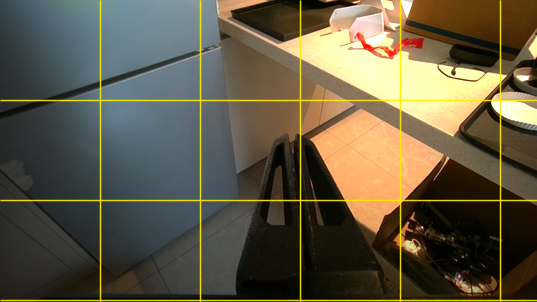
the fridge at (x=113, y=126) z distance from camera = 28.5 in
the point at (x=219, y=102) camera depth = 36.3 in
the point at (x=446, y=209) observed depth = 43.7 in
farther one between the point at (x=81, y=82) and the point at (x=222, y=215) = The point at (x=222, y=215)
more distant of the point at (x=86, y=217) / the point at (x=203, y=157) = The point at (x=203, y=157)
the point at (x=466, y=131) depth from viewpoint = 16.7 in
